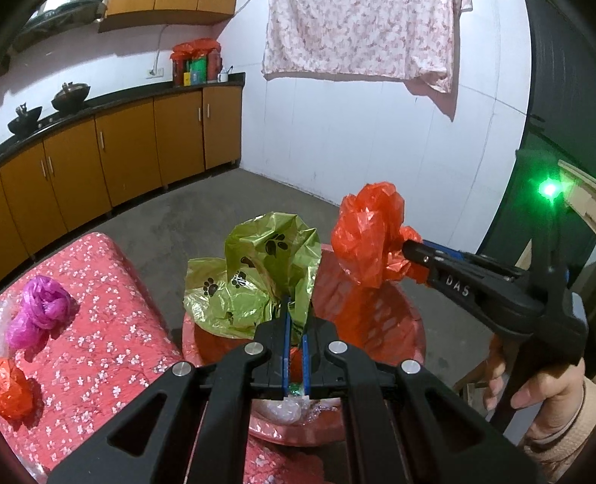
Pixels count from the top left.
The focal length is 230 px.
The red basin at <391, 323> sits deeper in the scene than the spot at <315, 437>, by fifteen centimetres.
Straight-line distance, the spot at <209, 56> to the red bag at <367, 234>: two hundred seventeen centimetres.
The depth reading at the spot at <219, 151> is one hundred seventy-three centimetres.
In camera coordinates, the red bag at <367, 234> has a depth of seventeen centimetres.
